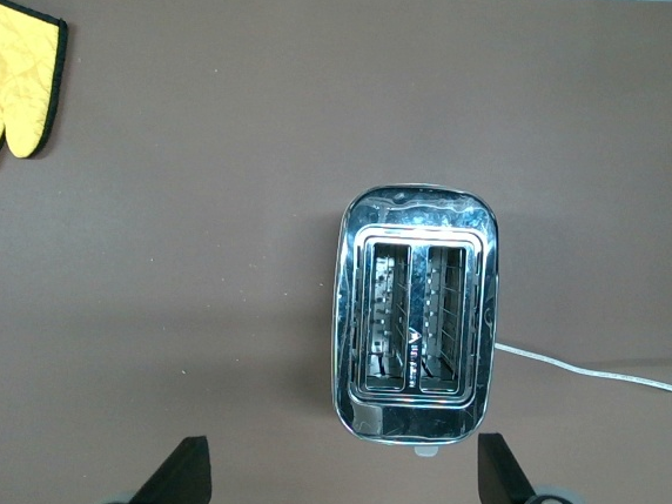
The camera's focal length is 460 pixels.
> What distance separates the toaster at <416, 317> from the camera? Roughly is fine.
The camera's distance to the toaster at <416, 317> comes out to 17 in.
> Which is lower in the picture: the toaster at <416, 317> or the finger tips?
In the picture, the finger tips appear lower than the toaster at <416, 317>.
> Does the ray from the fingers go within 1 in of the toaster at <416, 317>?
no
